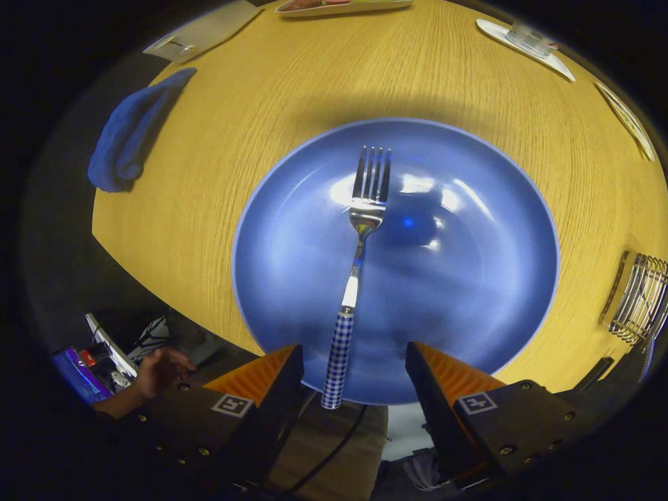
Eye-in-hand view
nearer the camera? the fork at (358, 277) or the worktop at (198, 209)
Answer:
That would be the fork.
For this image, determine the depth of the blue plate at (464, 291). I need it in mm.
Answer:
It's 134 millimetres away.
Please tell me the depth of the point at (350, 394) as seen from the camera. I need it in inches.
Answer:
It's roughly 5.3 inches from the lens.
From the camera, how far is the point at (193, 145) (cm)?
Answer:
About 17.7 centimetres from the camera.
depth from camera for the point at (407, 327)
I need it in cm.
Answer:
It's 14.7 centimetres away.
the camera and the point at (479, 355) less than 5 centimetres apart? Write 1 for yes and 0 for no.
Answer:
0
